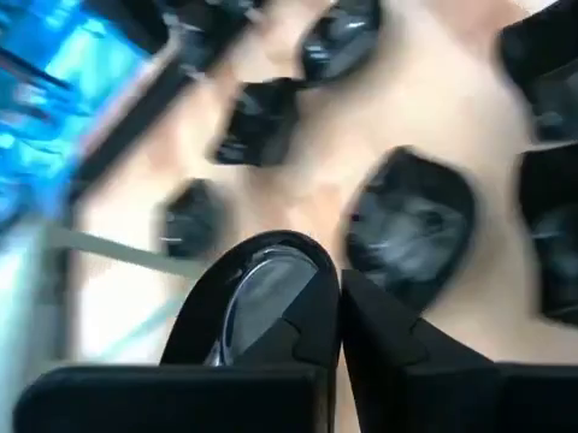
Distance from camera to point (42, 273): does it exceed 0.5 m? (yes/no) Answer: No.
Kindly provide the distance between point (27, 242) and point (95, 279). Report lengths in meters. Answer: ~0.29 m.
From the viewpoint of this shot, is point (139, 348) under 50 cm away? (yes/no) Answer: Yes.
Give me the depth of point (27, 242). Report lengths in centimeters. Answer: ~26 cm.
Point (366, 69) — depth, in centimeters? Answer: ~33 cm.
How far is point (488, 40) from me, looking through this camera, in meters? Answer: ~0.27 m.
